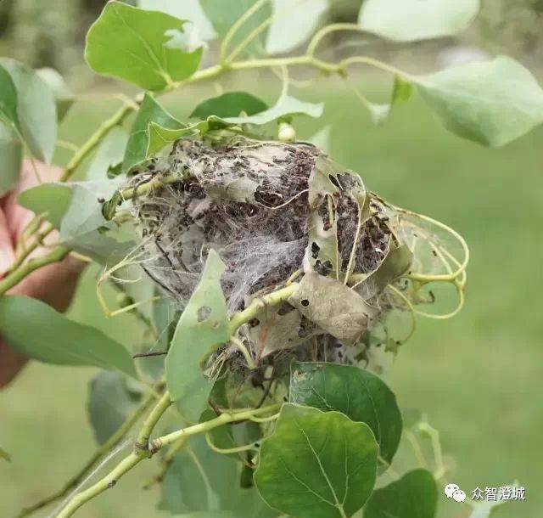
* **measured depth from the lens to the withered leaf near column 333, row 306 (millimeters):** 472
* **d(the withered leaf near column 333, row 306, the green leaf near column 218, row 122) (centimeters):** 9
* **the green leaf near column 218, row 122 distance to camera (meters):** 0.51
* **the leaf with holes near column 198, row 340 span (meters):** 0.06
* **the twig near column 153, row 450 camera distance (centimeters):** 47
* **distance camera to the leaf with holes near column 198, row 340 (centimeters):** 45
